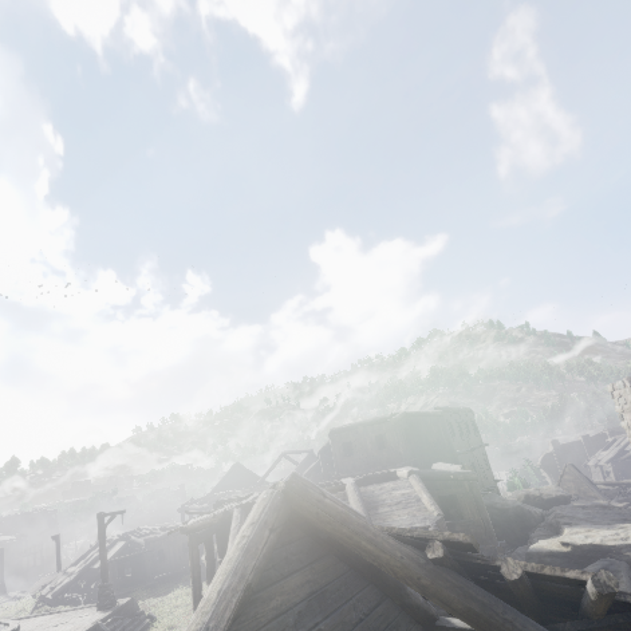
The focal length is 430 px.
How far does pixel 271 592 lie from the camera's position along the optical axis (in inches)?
186

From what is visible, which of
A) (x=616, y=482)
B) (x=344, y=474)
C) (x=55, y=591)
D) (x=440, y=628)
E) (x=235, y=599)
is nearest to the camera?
(x=235, y=599)

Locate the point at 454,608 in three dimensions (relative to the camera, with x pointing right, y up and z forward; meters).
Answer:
(1.65, -3.55, 4.91)

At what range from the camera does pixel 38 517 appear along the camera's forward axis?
68.5 metres

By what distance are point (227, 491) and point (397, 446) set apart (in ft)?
101

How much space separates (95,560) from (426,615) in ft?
115

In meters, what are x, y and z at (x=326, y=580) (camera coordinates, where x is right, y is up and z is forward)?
(0.14, -3.76, 5.66)

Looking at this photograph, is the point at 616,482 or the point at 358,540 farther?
the point at 616,482

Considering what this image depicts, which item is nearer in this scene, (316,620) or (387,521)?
(316,620)

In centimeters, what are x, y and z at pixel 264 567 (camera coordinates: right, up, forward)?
(-58, -285, 448)

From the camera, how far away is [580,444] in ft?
245

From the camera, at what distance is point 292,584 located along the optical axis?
5.07 m

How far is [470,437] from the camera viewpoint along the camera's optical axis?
31.1m

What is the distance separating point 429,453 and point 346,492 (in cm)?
1248

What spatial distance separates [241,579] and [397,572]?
201 centimetres

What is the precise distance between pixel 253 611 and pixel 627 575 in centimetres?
1708

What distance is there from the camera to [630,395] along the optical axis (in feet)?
74.8

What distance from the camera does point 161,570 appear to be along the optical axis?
31.3 m

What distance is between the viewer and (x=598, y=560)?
15.9 metres

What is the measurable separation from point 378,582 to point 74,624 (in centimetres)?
1979

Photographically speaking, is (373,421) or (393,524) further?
(373,421)

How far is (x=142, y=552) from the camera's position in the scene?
3025 centimetres

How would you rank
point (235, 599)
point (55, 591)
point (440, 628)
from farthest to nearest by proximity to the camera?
point (55, 591), point (440, 628), point (235, 599)
